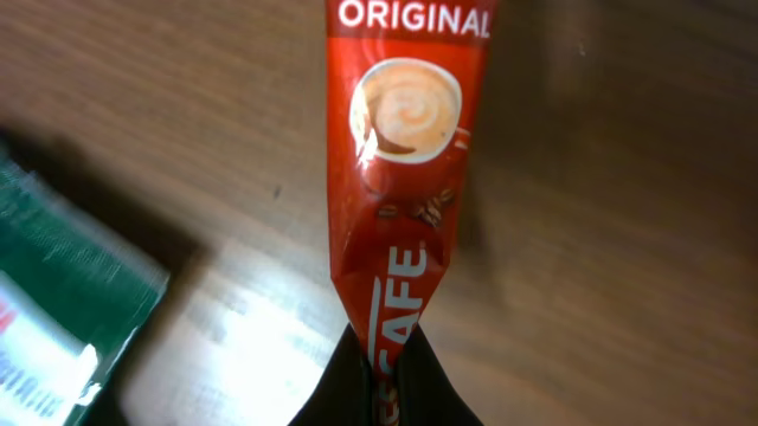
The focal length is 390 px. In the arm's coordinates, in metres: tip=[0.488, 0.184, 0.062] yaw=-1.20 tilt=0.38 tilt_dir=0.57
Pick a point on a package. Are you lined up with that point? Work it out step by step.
Package: at (83, 285)
Going straight down, the gripper lands at: (388, 288)
Error right in the picture ≈ -0.118 m
Error up in the picture ≈ 0.003 m
Picture right, in the arm's axes = (cos(yaw), sin(yaw)) = (cos(-1.20), sin(-1.20)) = (0.362, -0.932)
Picture up, in the arm's axes = (-sin(yaw), cos(yaw)) = (0.932, 0.362)
Move = error right × picture right + error up × picture up = -0.118 × (0.362, -0.932) + 0.003 × (0.932, 0.362) = (-0.040, 0.111) m
New position = tip + move = (0.488, 0.184) + (-0.040, 0.111) = (0.448, 0.295) m
Length of the move = √((-0.040)² + 0.111²) = 0.118 m
Lined up (within 0.02 m)? 0.118 ≥ 0.02, so no
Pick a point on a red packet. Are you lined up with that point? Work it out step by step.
Red packet: at (406, 46)
Going straight down, the gripper lands at: (388, 288)
Error right in the picture ≈ 0.008 m
Error up in the picture ≈ 0.061 m
Picture right, in the arm's axes = (cos(yaw), sin(yaw)) = (cos(-1.20), sin(-1.20)) = (0.362, -0.932)
Picture up, in the arm's axes = (-sin(yaw), cos(yaw)) = (0.932, 0.362)
Move = error right × picture right + error up × picture up = 0.008 × (0.362, -0.932) + 0.061 × (0.932, 0.362) = (0.060, 0.015) m
New position = tip + move = (0.488, 0.184) + (0.060, 0.015) = (0.548, 0.199) m
Length of the move = √(0.060² + 0.015²) = 0.062 m
Lined up (within 0.02 m)? 0.062 ≥ 0.02, so no
